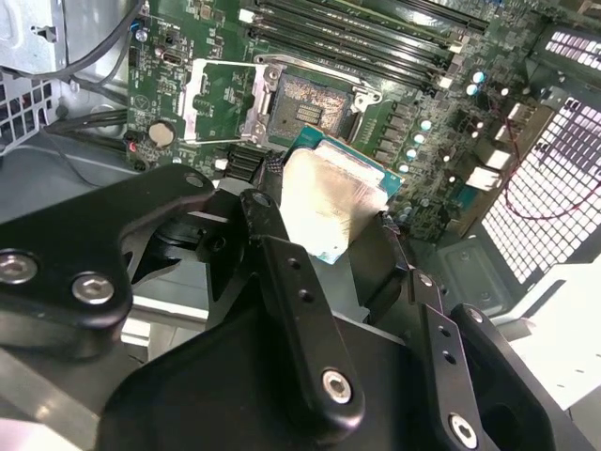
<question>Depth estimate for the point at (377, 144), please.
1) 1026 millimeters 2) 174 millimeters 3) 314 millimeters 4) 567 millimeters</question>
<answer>3</answer>
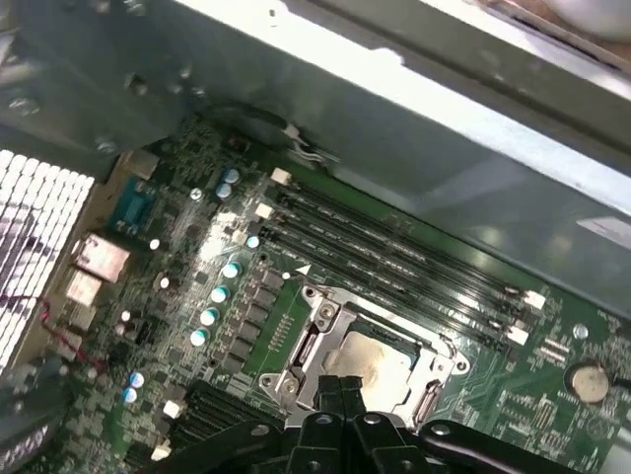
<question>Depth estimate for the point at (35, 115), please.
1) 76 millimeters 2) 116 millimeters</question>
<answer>2</answer>
